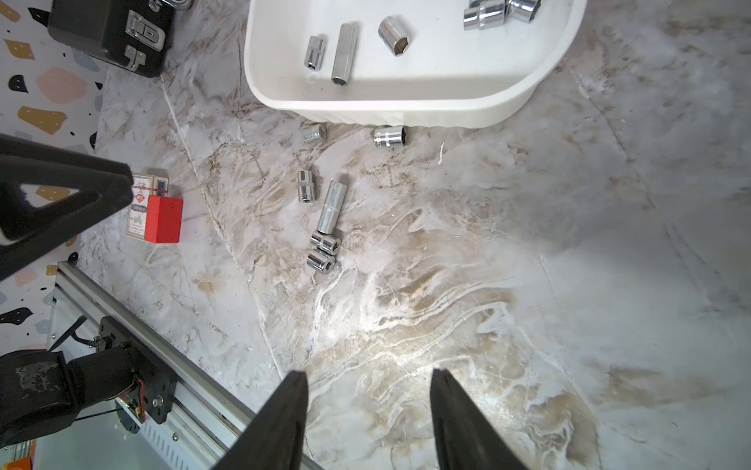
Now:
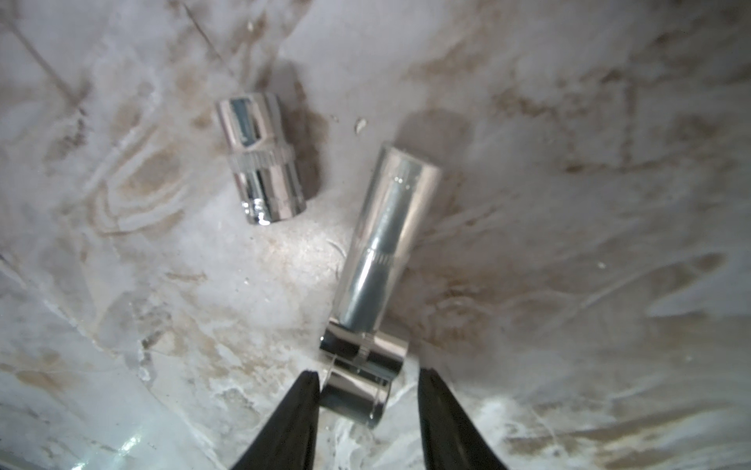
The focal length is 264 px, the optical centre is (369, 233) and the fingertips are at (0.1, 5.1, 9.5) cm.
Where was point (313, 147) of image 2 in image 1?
[319, 185]
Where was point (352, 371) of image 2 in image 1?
[316, 247]
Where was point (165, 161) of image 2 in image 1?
[281, 191]
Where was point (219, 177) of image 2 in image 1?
[294, 194]
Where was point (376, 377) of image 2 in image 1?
[326, 251]
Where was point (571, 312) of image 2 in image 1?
[388, 233]
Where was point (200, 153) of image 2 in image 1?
[291, 188]
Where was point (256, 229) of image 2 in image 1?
[301, 209]
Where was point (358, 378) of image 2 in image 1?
[318, 251]
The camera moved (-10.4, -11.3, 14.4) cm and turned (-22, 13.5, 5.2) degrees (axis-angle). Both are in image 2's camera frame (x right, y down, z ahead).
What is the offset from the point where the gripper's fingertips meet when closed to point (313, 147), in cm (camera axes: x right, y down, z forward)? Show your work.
Same point in image 1: (319, 185)
Lens distortion: small
Without the rotation = (319, 185) rotated by (22, -13.5, -5.2) degrees = (224, 65)
Parallax in x = 224 - 313 = -89 px
Pixels from centre = 224 - 369 = -145 px
Depth = (focal length · move right - pixels from centre · move ahead) / parallax = (264 · (-10.4) - (-145) · 14.4) / (-89) = (-2745.6 - (-2088)) / (-89) = -657.6 / (-89) = 7.4 cm
Right of the camera = (x - centre x) · depth / focal length = (313 - 369) · 7.4 / 264 = -1.6 cm
Down from the camera = (y - centre y) · depth / focal length = (147 - 233) · 7.4 / 264 = -2.4 cm
Offset = (right, down, depth) - fingertips = (-1.6, -2.4, 7.4) - (0.1, 5.1, 9.5) = (-1.7, -7.5, -2.1) cm
Would closing now pinch that exact spot? no
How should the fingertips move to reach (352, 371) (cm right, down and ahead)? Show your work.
Same point in image 1: (316, 247)
Lens distortion: small
Without the rotation = (316, 247) rotated by (22, -13.5, -5.2) degrees = (238, 147)
Parallax in y = 147 - 371 = -224 px
Pixels from centre = 147 - 233 = -86 px
Depth = (focal length · move down - pixels from centre · move ahead) / parallax = (264 · (-11.3) - (-86) · 14.4) / (-224) = (-2983.2 - (-1238.4)) / (-224) = -1744.8 / (-224) = 7.8 cm
Right of the camera ≈ -0.5 cm
Down from the camera ≈ 3.8 cm
Offset = (right, down, depth) - fingertips = (-0.5, 3.8, 7.8) - (0.1, 5.1, 9.5) = (-0.6, -1.3, -1.7) cm
Would closing now pinch that exact spot? no
